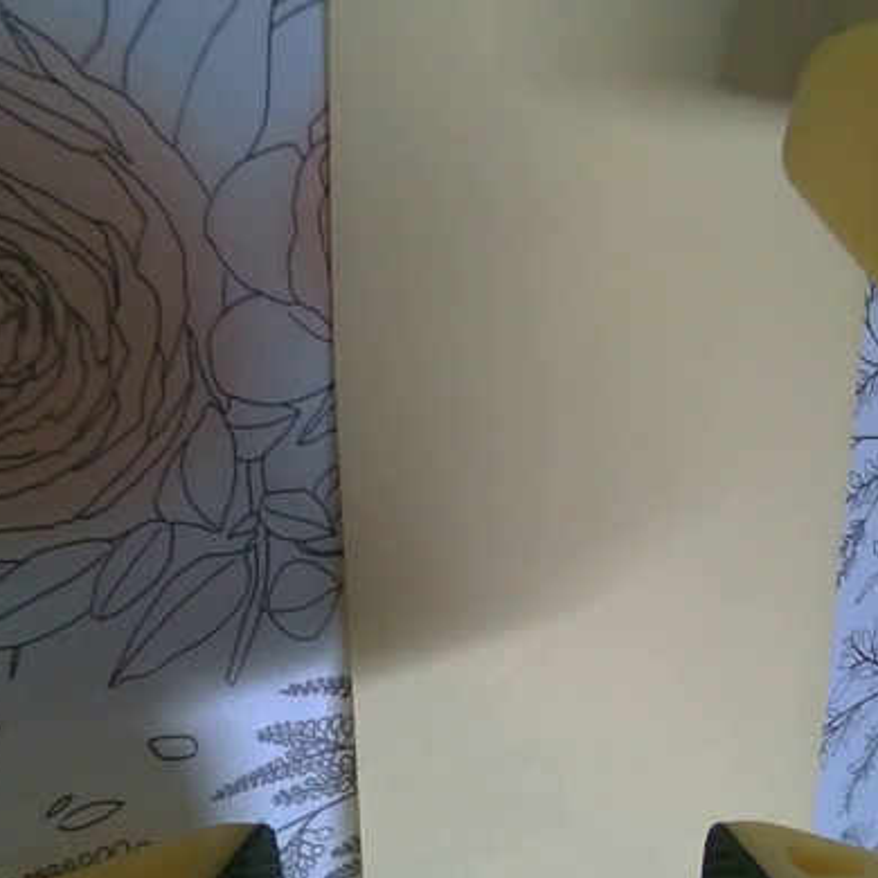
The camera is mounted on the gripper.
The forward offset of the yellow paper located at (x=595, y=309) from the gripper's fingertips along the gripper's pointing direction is 2 inches.
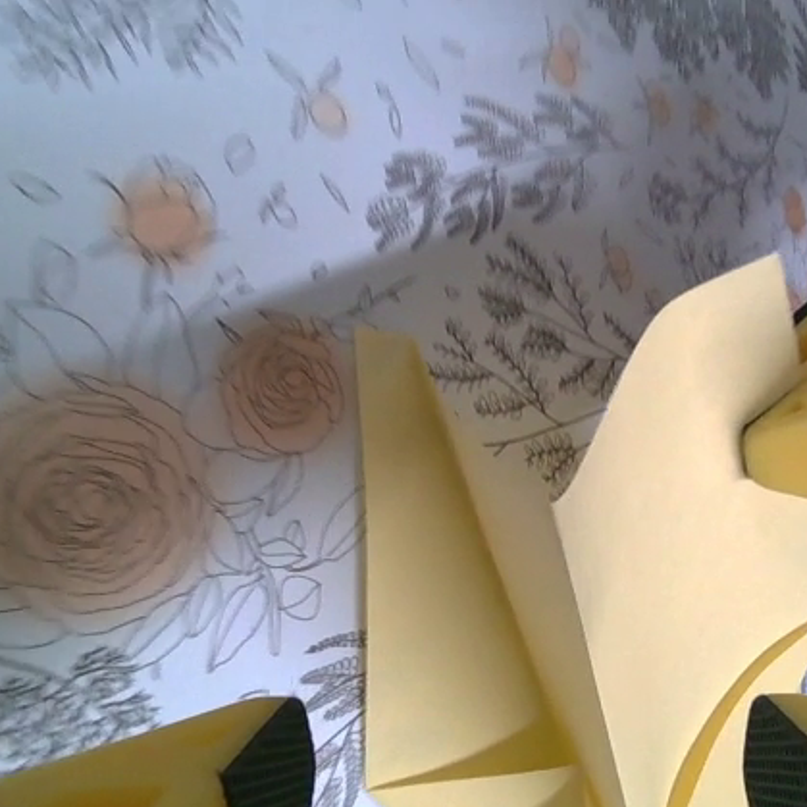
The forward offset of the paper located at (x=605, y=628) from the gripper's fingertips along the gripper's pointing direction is 2 inches.
